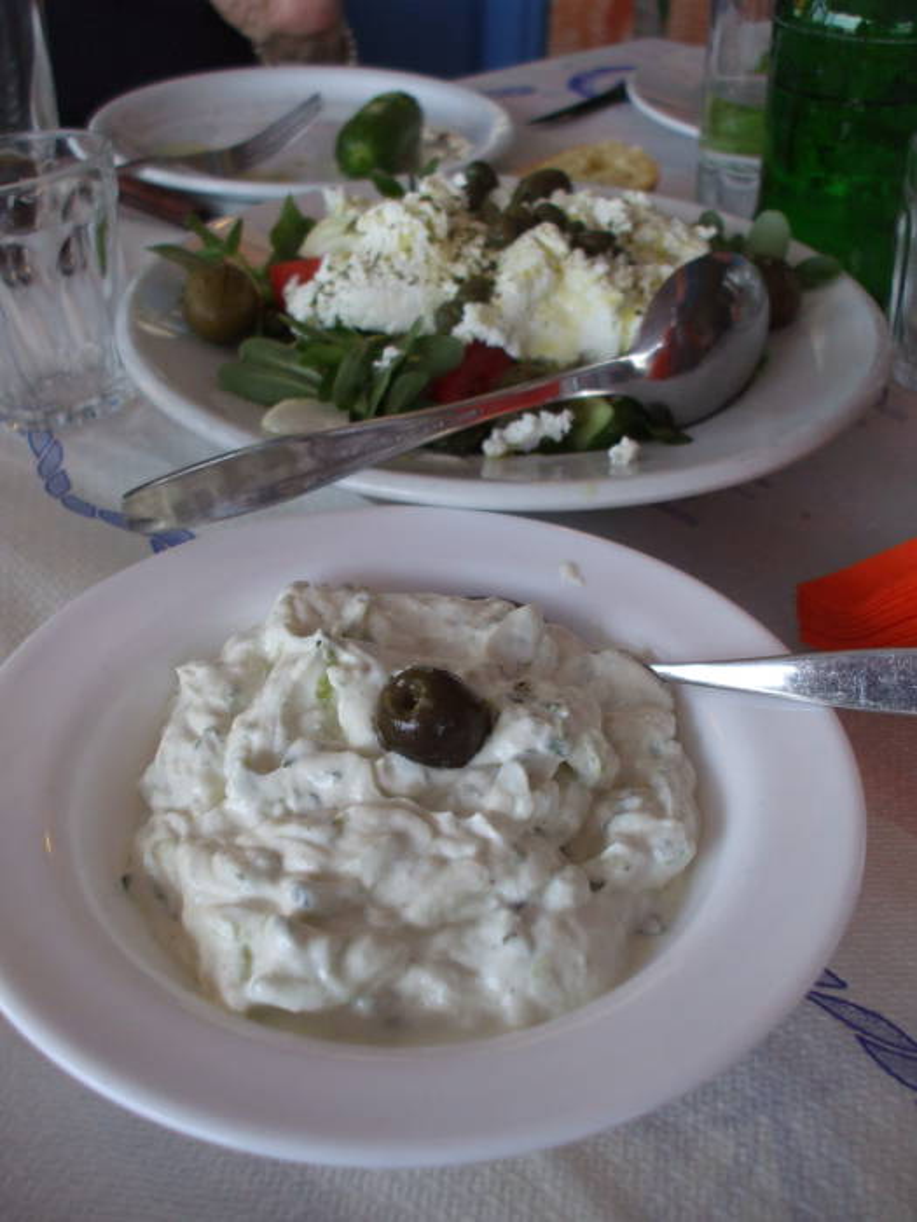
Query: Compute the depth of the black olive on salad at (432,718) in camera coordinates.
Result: 0.414 m.
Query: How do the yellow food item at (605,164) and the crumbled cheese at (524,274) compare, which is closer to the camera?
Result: The crumbled cheese.
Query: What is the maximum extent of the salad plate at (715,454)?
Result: 0.227 m.
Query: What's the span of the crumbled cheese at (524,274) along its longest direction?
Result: 0.134 m.
